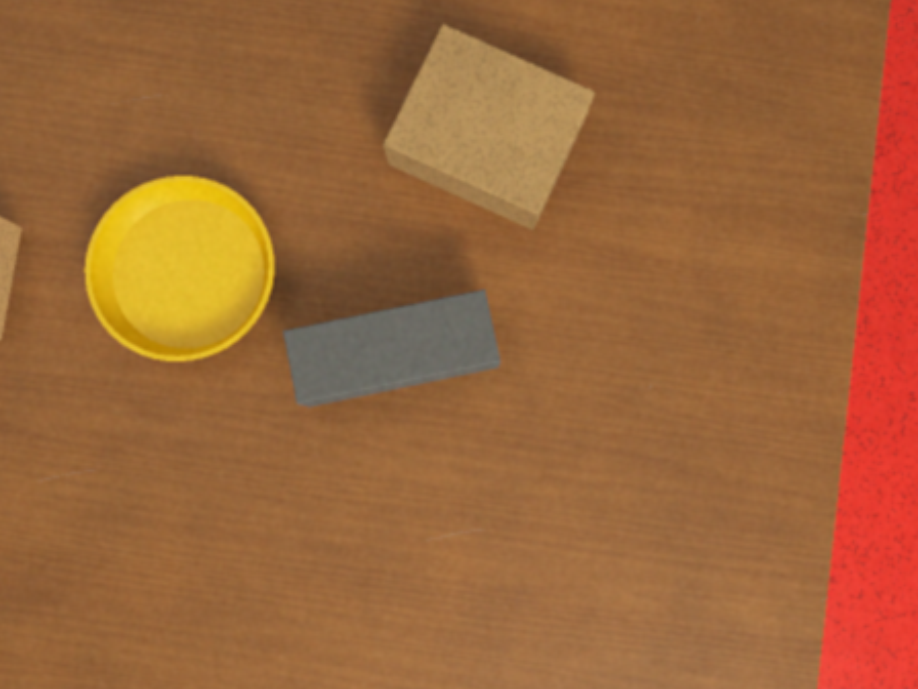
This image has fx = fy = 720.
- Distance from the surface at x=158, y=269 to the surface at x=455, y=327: 18.0 centimeters
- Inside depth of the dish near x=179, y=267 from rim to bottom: 1.3 centimeters
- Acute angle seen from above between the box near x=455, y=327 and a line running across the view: 12 deg
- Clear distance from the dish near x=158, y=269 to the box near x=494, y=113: 8.1 centimeters
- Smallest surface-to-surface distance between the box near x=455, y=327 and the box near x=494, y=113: 5.1 centimeters
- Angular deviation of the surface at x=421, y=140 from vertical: 90 deg
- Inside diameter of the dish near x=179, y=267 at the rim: 10.1 centimeters
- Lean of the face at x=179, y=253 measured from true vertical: 90 deg
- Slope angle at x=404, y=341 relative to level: 0 deg
